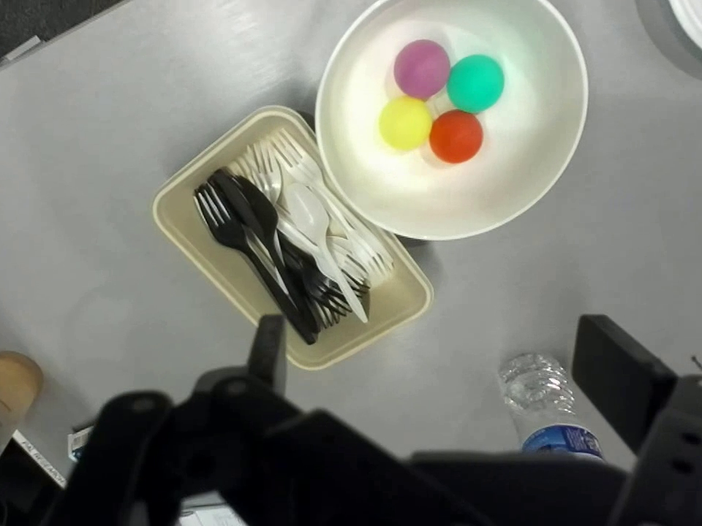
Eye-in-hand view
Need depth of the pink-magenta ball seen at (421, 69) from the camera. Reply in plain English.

Roughly 374 mm.

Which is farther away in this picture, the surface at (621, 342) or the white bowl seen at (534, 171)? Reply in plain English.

That's the white bowl seen at (534, 171).

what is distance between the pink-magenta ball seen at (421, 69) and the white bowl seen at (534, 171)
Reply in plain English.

About 109 mm, straight-line.

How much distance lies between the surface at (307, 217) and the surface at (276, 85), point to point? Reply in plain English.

Close to 111 mm.

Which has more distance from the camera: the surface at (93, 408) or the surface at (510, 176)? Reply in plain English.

The surface at (93, 408) is more distant.

